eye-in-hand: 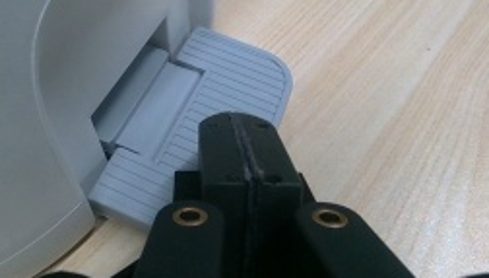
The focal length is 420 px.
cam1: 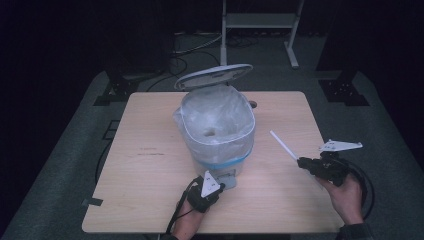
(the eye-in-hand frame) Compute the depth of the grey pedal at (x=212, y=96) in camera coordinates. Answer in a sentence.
The grey pedal at (x=212, y=96) sits 12.9 cm from the camera.
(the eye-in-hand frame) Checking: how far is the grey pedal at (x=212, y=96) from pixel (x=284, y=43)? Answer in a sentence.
Between the grey pedal at (x=212, y=96) and pixel (x=284, y=43), the distance is 4.8 cm.
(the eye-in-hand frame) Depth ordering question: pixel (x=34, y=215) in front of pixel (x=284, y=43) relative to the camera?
yes
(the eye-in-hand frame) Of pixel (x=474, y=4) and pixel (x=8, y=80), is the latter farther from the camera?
no
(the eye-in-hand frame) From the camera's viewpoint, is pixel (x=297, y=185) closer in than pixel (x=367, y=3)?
yes
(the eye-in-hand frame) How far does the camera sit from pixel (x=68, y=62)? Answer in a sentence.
Looking through the camera, pixel (x=68, y=62) is about 7.7 cm away.
